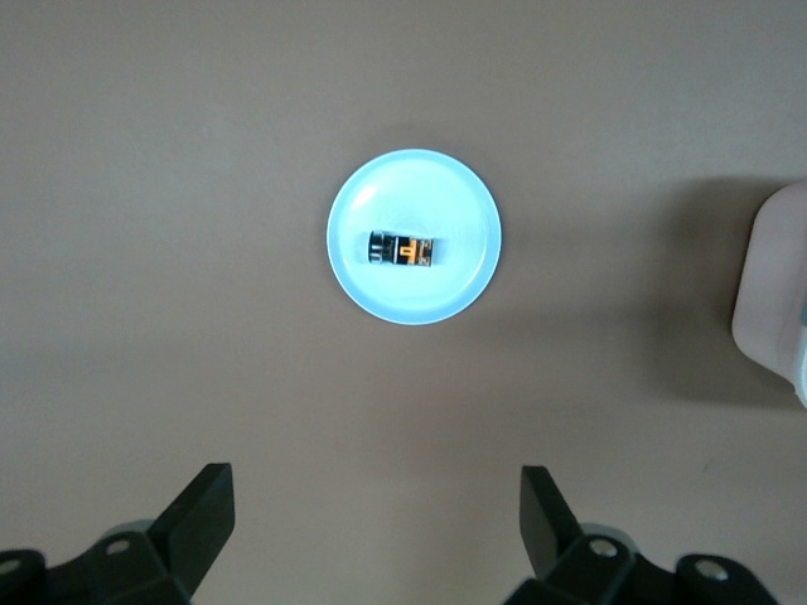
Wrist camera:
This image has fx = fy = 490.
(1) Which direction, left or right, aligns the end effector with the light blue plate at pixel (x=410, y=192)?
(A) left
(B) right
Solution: B
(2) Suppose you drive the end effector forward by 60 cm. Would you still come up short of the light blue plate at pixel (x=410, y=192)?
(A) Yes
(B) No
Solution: B
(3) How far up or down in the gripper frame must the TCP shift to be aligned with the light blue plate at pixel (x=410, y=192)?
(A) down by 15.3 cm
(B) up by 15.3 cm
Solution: B
